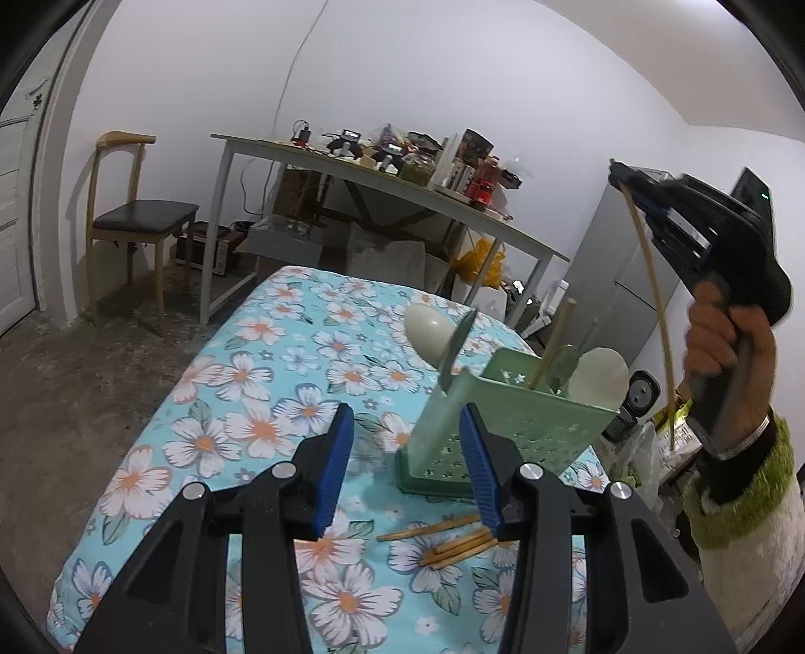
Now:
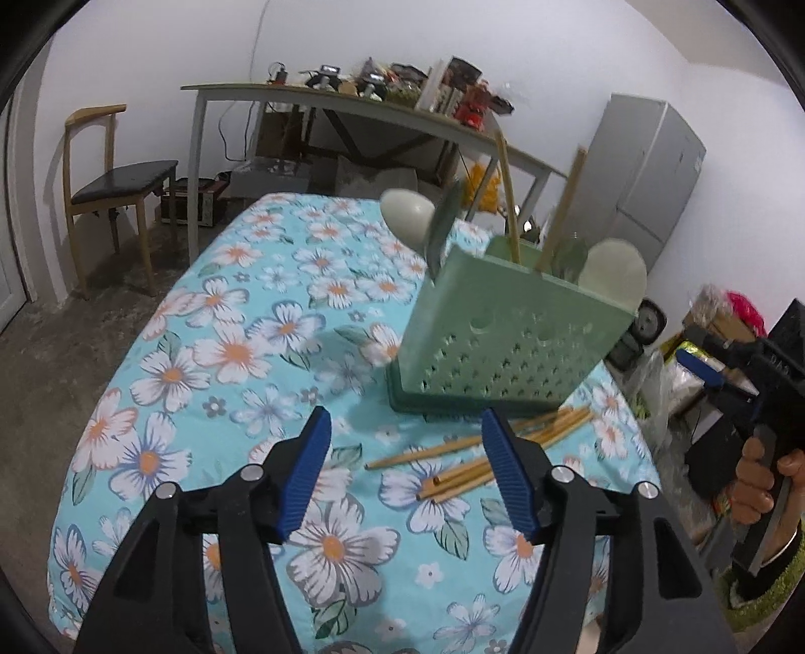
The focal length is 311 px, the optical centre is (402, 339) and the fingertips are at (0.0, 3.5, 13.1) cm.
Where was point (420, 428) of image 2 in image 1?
[422, 508]
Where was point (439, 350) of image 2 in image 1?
[445, 447]
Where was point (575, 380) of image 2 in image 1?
[560, 468]
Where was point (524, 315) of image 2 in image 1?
[518, 420]
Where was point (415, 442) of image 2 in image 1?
[419, 519]
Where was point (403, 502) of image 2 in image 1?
[407, 568]
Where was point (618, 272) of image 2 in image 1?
[604, 377]
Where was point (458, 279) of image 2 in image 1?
[467, 396]
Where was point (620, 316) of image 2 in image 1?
[603, 416]
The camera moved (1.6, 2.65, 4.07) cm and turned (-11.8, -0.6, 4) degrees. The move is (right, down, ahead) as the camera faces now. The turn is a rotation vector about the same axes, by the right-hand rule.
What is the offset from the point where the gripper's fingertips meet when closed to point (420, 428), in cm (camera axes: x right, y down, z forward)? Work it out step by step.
Match in image 1: (422, 508)
Lens distortion: too large to triangulate
Estimated depth ~ 23.3 cm
Right of the camera ~ 1.3 cm
Down from the camera ~ 6.9 cm
From the fingertips = (right, down, depth) - fingertips = (1.3, 6.9, 23.3) - (0.0, 3.5, 13.1) = (1.3, 3.4, 10.2) cm
Between the fingers? no
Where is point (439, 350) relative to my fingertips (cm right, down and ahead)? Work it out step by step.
Match in image 1: (445, 447)
Lens distortion: too large to triangulate
Estimated depth ~ 21.1 cm
Right of the camera = (x - centre x) * depth / focal length = (439 - 402) * 21.1 / 311 = 2.5 cm
Down from the camera = (y - centre y) * depth / focal length = (350 - 339) * 21.1 / 311 = 0.7 cm
From the fingertips = (right, down, depth) - fingertips = (2.5, 0.7, 21.1) - (0.0, 3.5, 13.1) = (2.5, -2.8, 8.0) cm
Between the fingers? no
